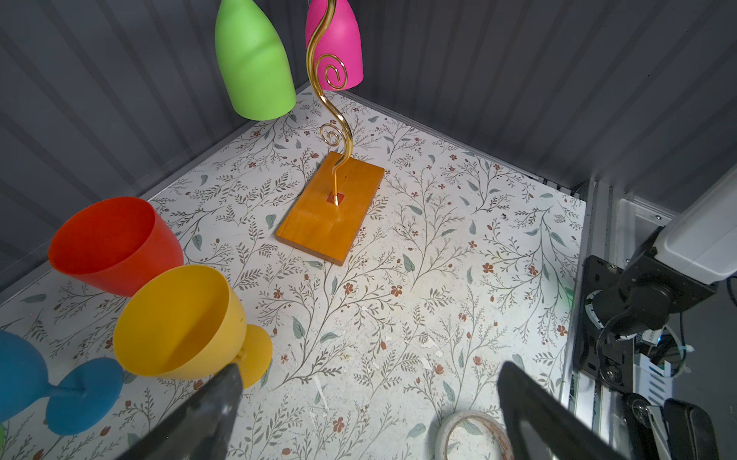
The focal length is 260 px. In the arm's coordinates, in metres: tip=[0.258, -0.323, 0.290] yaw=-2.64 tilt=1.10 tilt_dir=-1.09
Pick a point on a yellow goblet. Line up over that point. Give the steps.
Yellow goblet: at (179, 322)
Spot straight below the gripper: (358, 417)
Gap right in the image ≈ -0.179 m
Gap up in the image ≈ 0.069 m
Image right, in the arm's axes = (cos(yaw), sin(yaw)) = (cos(-2.64), sin(-2.64)) = (-0.877, -0.481)
Image up, in the arm's axes = (-sin(yaw), cos(yaw)) = (0.481, -0.877)
Move = gap right × image right + gap up × image up = -0.179 × (-0.877, -0.481) + 0.069 × (0.481, -0.877) = (0.190, 0.026) m
Target = tip + move = (0.258, -0.323) + (0.190, 0.026) = (0.448, -0.297) m
Length of the move = √(0.190² + 0.026²) = 0.192 m
Already lined up (within 0.02 m)? 0.192 ≥ 0.02, so no
